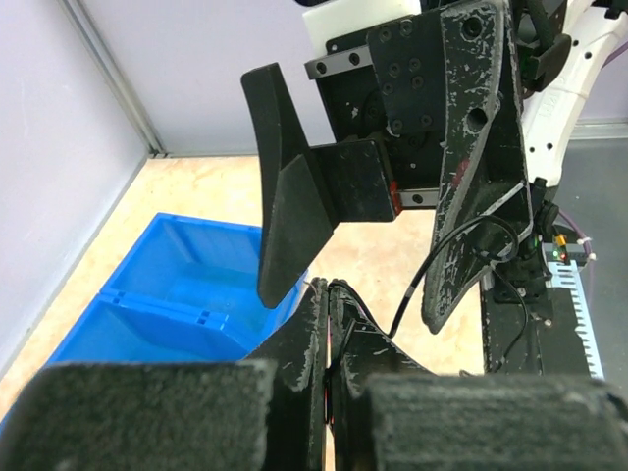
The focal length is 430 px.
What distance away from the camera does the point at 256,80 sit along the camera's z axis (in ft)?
0.699

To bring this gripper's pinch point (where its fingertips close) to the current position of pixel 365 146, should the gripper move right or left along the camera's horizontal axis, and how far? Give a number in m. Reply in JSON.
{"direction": "right", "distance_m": 0.021}

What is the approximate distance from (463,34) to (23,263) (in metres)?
0.805

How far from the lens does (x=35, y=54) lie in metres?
0.742

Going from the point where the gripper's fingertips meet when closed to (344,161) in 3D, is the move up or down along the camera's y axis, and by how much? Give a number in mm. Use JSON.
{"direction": "up", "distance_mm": 60}

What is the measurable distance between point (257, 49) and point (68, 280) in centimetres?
54.8

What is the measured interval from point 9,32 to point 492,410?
0.901 metres

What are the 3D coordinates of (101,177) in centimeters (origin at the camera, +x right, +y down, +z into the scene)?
(-44.2, -12.2, 89.5)

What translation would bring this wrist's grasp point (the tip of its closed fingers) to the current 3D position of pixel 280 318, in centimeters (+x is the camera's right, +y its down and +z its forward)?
(-5.1, 9.3, 43.0)

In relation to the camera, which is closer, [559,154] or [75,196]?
[559,154]

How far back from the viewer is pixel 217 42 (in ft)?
2.648

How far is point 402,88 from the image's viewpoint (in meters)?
0.191

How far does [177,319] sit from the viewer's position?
53.4 cm

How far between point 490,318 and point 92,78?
0.862m

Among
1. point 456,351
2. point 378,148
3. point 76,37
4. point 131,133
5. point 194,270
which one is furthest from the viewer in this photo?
point 131,133

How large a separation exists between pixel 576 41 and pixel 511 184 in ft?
1.240

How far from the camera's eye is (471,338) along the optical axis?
21.87 inches

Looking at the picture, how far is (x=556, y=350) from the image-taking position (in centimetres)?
51.6

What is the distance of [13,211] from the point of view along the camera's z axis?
71.3 centimetres

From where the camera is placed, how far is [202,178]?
0.895 m

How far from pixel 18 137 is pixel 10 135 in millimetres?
13

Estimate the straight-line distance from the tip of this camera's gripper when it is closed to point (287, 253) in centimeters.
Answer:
7.1

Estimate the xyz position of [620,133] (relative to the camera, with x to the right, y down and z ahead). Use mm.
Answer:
(555, -184, 738)

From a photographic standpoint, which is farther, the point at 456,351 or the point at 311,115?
the point at 311,115

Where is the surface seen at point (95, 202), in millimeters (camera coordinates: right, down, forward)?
(-446, -68, 881)

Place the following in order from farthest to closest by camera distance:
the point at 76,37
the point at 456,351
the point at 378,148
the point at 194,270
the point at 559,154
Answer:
the point at 76,37, the point at 194,270, the point at 456,351, the point at 559,154, the point at 378,148

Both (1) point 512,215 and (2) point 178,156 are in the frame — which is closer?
(1) point 512,215
